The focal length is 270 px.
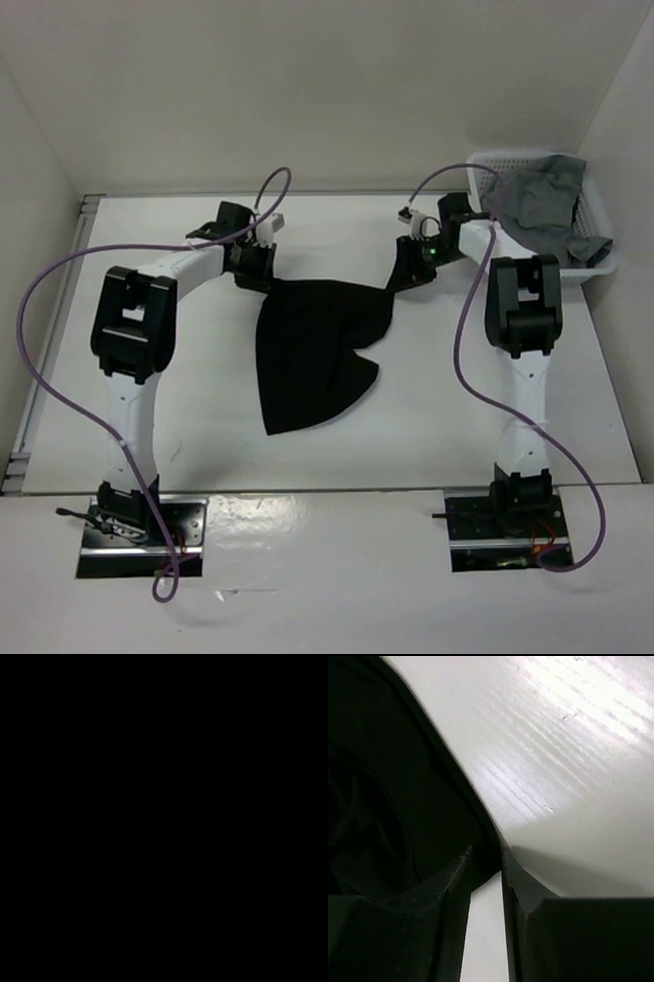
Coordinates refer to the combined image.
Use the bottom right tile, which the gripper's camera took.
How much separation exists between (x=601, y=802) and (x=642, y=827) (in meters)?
0.019

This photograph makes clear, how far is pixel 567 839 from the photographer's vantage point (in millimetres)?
125

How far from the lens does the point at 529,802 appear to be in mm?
133

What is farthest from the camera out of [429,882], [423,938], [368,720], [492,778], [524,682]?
[368,720]

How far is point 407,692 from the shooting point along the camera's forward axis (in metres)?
0.171

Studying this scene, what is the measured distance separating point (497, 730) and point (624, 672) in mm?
62

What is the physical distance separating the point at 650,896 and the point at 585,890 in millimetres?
27

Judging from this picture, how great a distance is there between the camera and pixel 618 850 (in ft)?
0.364

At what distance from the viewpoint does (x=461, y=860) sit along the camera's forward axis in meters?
0.137

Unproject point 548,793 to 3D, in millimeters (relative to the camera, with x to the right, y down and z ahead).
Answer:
(27, -12, 125)

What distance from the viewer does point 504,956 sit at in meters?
0.173

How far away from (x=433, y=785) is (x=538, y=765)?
7.5 centimetres

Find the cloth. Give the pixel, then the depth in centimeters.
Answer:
(357, 778), 22.1 centimeters

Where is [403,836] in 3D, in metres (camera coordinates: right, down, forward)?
(-0.066, 0.014, 0.205)

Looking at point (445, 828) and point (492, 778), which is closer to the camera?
point (492, 778)

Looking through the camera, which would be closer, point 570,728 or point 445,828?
point 570,728

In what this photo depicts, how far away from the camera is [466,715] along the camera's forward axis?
0.146 m

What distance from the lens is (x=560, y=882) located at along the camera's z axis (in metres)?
0.133
